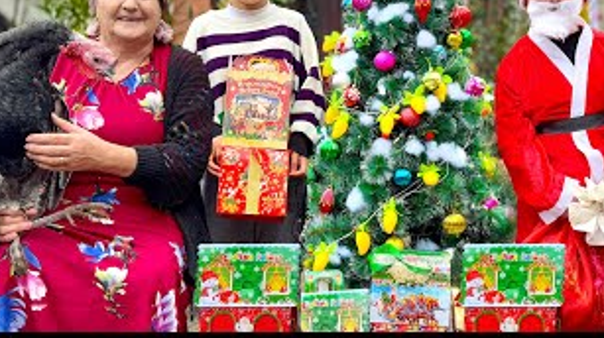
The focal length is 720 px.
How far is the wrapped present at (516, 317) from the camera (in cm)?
238.5
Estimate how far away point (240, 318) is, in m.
2.373
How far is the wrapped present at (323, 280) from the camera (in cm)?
248.0
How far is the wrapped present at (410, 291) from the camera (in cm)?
241.8
